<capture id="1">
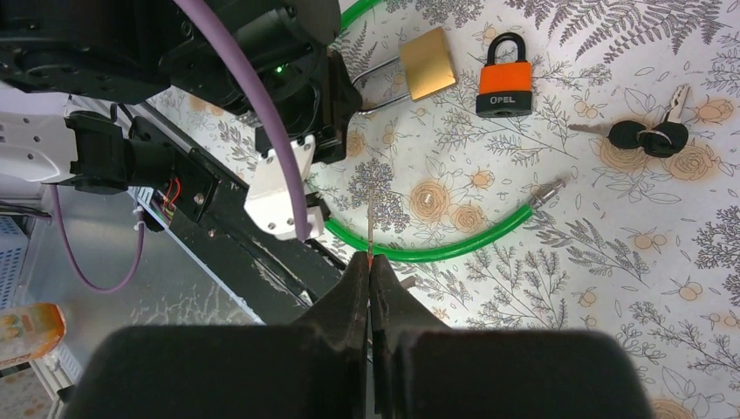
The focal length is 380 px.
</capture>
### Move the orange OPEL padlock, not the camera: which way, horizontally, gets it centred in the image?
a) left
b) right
a) left

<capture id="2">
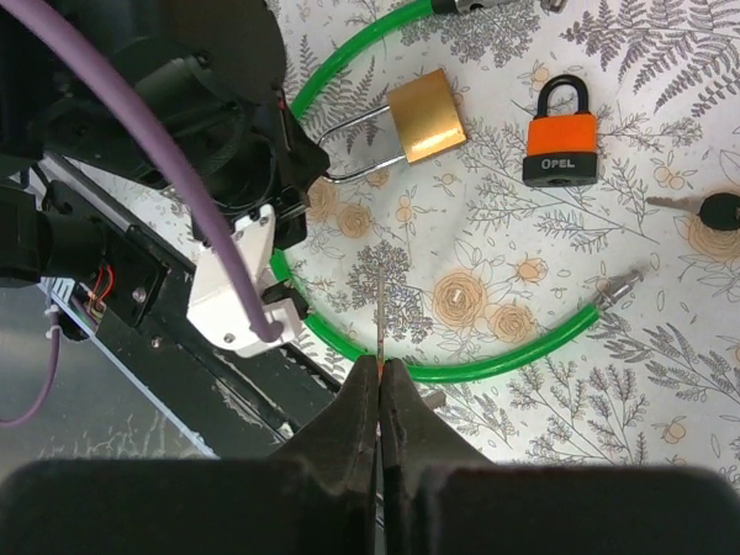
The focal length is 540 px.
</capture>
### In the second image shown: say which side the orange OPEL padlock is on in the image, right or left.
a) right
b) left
a) right

